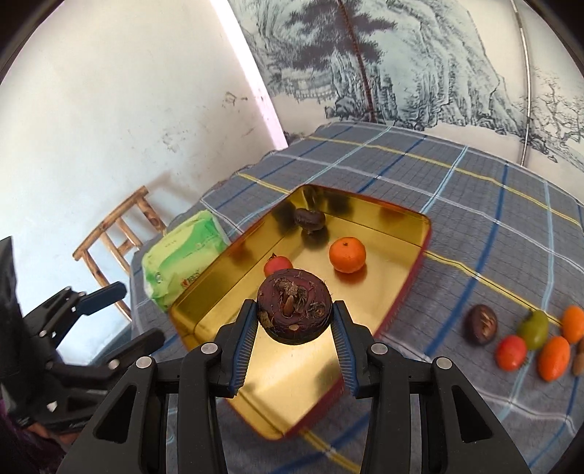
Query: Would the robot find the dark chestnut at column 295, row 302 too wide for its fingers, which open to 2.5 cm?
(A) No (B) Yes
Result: B
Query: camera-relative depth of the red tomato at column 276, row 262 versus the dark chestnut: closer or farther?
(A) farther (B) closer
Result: A
